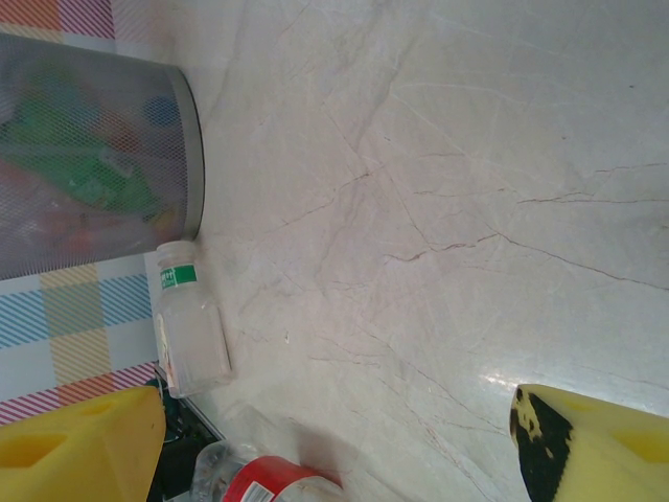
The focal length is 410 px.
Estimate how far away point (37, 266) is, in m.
0.388
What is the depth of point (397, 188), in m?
0.205
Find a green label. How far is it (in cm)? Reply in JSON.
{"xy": [182, 274], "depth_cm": 43.3}
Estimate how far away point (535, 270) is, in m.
0.153
